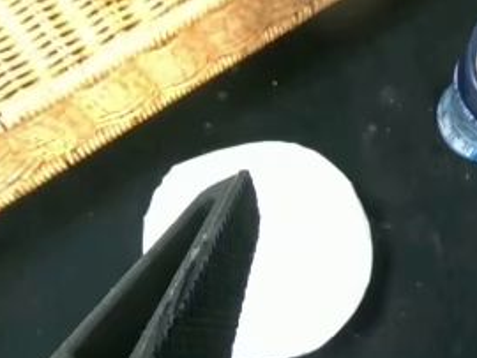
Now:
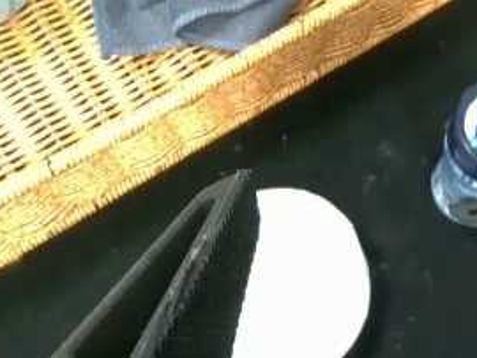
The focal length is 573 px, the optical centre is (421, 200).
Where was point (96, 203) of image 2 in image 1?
[66, 159]
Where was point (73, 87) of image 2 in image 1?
[34, 27]
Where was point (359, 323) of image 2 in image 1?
[361, 289]
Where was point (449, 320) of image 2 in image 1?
[459, 286]
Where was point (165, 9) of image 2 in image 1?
out of view
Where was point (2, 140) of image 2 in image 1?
out of view
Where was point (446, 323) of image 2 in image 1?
[455, 289]
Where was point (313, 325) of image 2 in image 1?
[310, 293]
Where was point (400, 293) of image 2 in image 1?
[405, 257]
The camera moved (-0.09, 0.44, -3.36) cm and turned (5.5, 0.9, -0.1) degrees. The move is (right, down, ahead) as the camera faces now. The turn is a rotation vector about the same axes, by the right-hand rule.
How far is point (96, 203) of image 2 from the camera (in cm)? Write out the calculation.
Same point in image 1: (66, 159)
Lens distortion: small
With the camera's turn undone = (66, 159) rotated by (-5.5, -0.9, 0.1) degrees = (54, 213)
Shift in x = 54 − 96 = -42 px
Pixels from centre = 54 − 421 = -367 px
Depth = (focal length × move right − pixels from centre × move ahead) ÷ shift = (573 × (-0.09) − (-367) × (-3.36)) ÷ (-42) = (-51.57 − 1233.12) ÷ (-42) = -1284.69 ÷ (-42) = 30.6 cm
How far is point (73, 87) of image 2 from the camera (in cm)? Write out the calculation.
Same point in image 1: (34, 27)
Lens distortion: too large to triangulate
Depth ≈ 31.6 cm
